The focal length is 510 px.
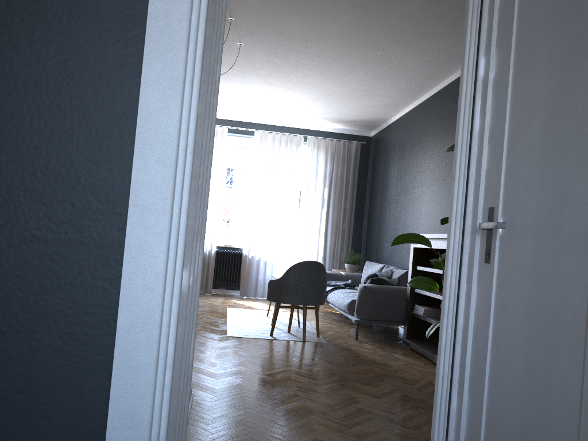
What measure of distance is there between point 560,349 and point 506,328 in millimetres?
282

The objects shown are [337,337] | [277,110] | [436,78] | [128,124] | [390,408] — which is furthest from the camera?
[277,110]

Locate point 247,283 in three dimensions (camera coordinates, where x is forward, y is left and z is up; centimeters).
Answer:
(845, 77, -92)

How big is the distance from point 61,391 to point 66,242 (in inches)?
10.9

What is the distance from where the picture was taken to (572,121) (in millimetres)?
1497

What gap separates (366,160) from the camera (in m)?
8.93

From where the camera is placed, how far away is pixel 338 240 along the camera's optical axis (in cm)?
864

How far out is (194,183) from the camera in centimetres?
187

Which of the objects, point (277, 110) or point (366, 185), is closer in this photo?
point (277, 110)

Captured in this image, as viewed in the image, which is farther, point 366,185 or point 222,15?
point 366,185

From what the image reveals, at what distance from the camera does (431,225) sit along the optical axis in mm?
5955

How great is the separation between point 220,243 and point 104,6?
7.67 metres

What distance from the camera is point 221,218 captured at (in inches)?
346

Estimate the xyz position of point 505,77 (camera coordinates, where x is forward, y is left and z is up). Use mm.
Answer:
(1888, -782, 561)

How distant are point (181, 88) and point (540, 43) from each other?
4.34ft

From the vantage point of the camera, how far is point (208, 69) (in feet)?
6.20

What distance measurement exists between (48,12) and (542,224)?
1447 millimetres

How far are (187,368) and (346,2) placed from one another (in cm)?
345

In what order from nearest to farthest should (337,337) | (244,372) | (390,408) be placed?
(390,408) → (244,372) → (337,337)

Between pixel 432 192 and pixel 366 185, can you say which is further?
pixel 366 185

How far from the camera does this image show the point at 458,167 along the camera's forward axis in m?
2.05

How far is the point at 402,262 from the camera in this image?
22.4ft

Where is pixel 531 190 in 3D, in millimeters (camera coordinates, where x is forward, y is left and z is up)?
(1671, -779, 124)
